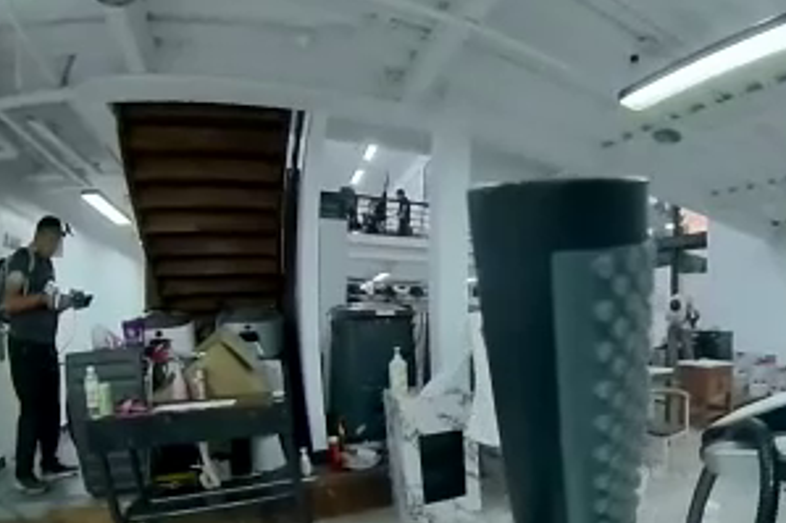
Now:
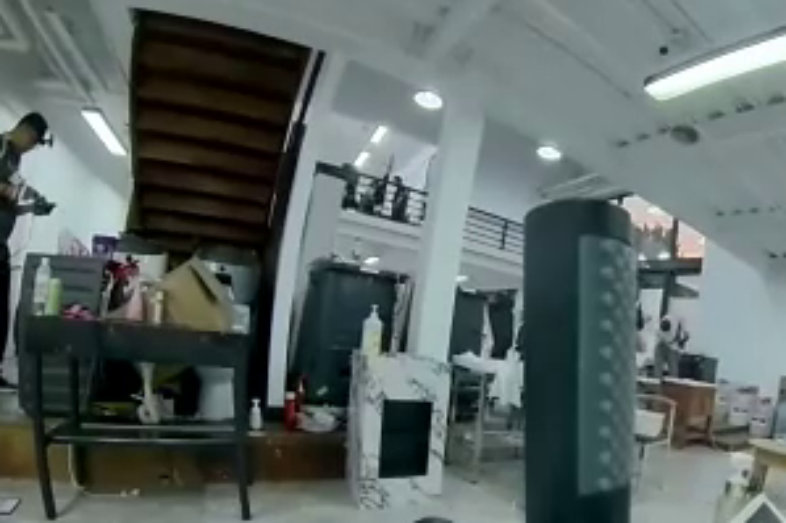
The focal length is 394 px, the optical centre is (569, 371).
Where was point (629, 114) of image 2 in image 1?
[610, 119]
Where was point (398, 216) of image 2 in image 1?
[402, 231]
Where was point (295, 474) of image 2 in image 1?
[349, 508]
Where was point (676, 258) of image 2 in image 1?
[681, 234]
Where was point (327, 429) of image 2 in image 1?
[371, 464]
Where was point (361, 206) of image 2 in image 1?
[365, 226]
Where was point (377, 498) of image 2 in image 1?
[425, 521]
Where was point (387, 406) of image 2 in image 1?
[423, 440]
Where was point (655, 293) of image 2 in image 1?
[664, 270]
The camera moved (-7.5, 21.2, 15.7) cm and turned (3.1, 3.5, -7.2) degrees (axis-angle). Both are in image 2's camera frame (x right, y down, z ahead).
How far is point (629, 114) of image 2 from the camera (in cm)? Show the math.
In image 1: (610, 119)
Lens distortion: too large to triangulate
Depth ≈ 273.6 cm
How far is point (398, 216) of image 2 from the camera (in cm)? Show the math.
In image 1: (402, 231)
Lens distortion: too large to triangulate
Depth ≈ 740.9 cm
